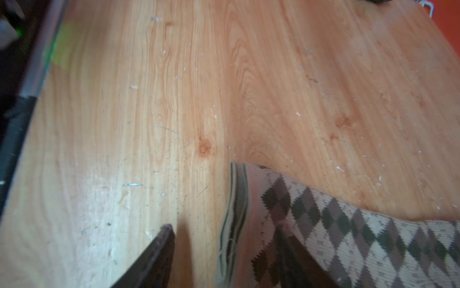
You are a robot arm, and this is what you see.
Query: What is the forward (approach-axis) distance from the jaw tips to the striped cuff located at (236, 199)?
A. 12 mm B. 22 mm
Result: B.
